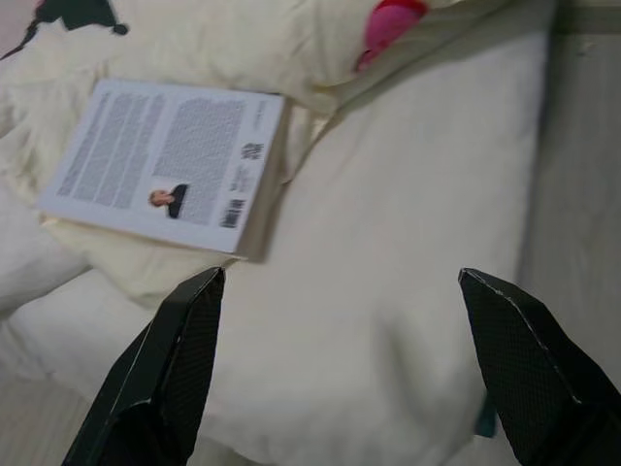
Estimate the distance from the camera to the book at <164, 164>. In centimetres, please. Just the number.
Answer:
33.1
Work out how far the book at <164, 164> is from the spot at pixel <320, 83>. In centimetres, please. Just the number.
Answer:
14.7
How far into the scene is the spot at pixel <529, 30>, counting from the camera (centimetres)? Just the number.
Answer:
34.5
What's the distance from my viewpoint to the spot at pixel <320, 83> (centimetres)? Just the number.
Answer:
31.5
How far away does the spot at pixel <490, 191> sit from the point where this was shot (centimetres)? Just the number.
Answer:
29.6
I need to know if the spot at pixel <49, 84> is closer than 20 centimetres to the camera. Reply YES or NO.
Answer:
NO
